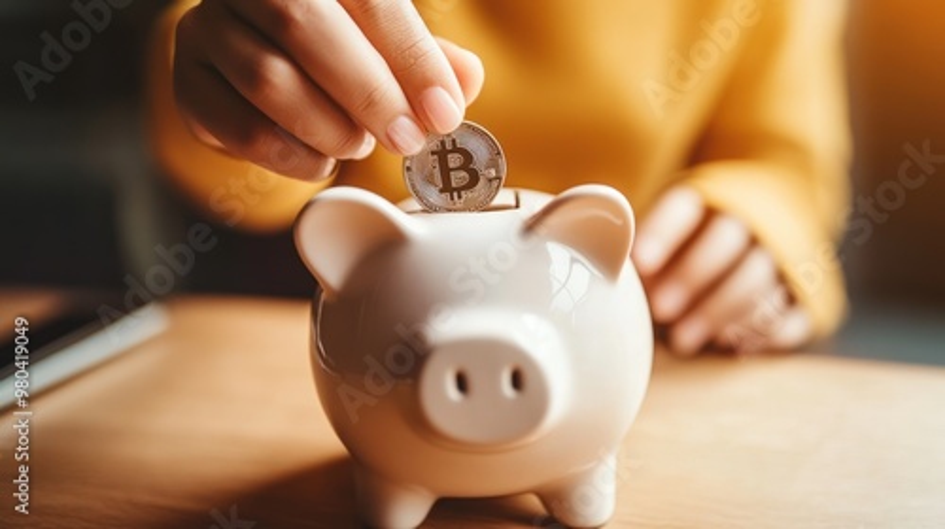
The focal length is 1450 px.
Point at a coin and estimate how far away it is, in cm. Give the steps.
Pixel: (456, 170)
Edge pixels: (407, 187), (503, 153)
Apparent span = sqrt((503 - 407)**2 + (187 - 153)**2) = 102 px
True span ~ 3.5 cm
Distance = focal length * true span / apparent span = 1450 * 3.5 / 102 = 49.8 cm
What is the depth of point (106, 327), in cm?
72.1
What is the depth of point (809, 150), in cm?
72.7
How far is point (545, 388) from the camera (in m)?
0.444
